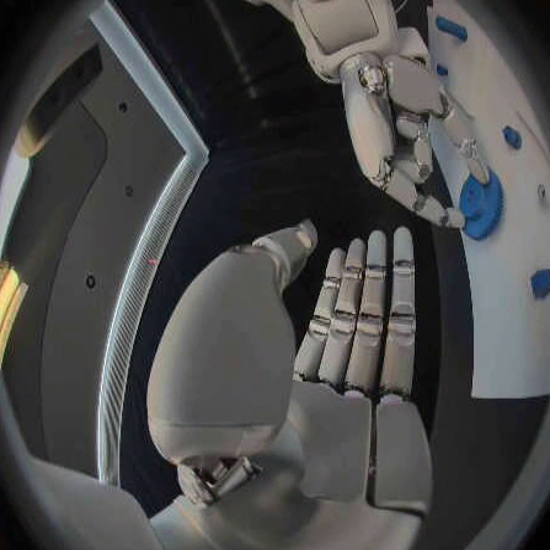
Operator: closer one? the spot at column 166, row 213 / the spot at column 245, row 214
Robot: The spot at column 245, row 214
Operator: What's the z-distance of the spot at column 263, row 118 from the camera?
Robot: 1229 millimeters
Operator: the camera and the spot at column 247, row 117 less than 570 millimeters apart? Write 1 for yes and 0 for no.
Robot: 0
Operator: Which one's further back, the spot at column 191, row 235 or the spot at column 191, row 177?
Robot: The spot at column 191, row 177
